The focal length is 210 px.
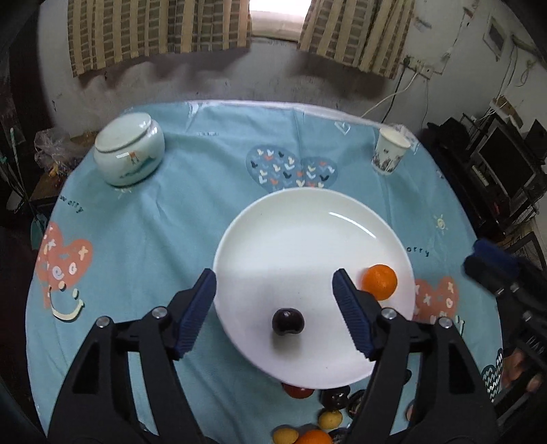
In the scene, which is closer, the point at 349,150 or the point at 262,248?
the point at 262,248

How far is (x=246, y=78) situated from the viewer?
797mm

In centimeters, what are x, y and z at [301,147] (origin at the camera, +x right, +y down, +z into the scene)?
(5.5, -13.6, 39.2)

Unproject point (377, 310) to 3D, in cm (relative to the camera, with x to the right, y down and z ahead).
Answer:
(4.4, 4.0, 7.5)

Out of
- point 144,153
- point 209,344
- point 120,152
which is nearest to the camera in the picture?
point 209,344

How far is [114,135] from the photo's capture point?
24.1cm

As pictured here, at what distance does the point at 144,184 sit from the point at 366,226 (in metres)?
0.356

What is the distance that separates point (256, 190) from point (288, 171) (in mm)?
73

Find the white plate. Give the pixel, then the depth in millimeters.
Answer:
(274, 238), 268 millimeters

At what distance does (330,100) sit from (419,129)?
646mm

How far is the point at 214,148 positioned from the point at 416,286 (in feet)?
1.355

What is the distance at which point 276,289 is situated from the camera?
234mm

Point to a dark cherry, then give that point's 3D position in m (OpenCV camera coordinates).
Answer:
(288, 321), at (0.014, 0.101, 0.184)

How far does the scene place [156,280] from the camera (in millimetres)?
218

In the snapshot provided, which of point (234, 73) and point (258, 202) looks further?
point (234, 73)

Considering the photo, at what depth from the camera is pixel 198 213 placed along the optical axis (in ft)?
0.921

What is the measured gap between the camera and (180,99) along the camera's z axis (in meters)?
0.830

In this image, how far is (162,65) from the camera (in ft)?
2.165

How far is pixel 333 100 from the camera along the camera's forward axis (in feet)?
2.994
